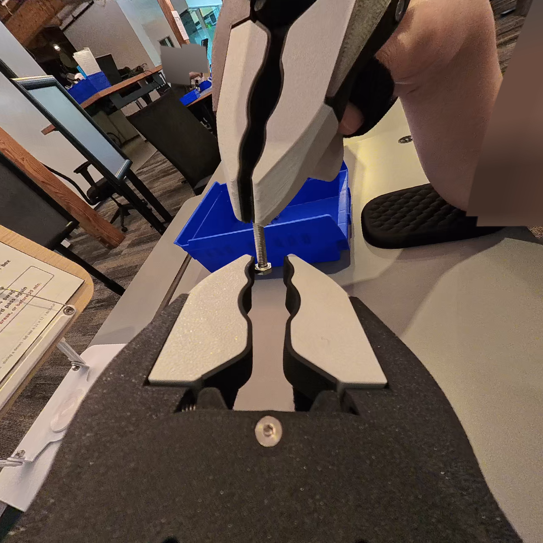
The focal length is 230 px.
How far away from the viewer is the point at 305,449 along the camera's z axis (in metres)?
0.047

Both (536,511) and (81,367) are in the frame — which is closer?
(536,511)

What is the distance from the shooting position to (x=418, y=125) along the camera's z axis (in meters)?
0.217

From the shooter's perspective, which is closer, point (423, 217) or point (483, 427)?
point (483, 427)

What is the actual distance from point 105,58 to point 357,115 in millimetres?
3013

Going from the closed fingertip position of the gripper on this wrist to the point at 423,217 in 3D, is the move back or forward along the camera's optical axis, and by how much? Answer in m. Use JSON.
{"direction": "forward", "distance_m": 0.192}

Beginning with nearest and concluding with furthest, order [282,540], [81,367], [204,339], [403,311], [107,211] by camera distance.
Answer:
[282,540] < [204,339] < [403,311] < [81,367] < [107,211]

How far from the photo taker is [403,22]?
10.2 centimetres

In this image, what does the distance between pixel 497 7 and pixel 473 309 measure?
5.051 m

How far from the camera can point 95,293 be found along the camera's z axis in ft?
7.308

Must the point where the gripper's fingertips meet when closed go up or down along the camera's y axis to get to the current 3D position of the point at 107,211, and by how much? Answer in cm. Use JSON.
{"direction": "up", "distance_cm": 104.7}

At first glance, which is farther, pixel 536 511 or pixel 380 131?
pixel 380 131

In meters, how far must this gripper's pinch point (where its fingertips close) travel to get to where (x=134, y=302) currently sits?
0.498

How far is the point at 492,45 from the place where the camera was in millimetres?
165

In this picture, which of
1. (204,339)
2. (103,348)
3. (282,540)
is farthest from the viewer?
(103,348)

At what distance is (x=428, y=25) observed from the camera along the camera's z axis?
105 millimetres

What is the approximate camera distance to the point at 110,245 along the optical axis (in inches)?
108.25

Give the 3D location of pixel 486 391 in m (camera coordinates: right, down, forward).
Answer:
(0.196, 0.109, 0.207)

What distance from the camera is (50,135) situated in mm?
3918

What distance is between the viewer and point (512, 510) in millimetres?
162

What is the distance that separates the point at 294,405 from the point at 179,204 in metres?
3.052

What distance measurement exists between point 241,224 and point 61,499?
0.542m

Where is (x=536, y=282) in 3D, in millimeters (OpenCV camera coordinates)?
(288, 12, 247)

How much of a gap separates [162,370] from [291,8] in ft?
0.512

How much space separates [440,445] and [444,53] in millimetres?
178

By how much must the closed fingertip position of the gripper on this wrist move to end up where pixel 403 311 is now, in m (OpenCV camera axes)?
(0.164, 0.057, 0.138)

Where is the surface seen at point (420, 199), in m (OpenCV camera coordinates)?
(0.238, -0.115, 0.363)
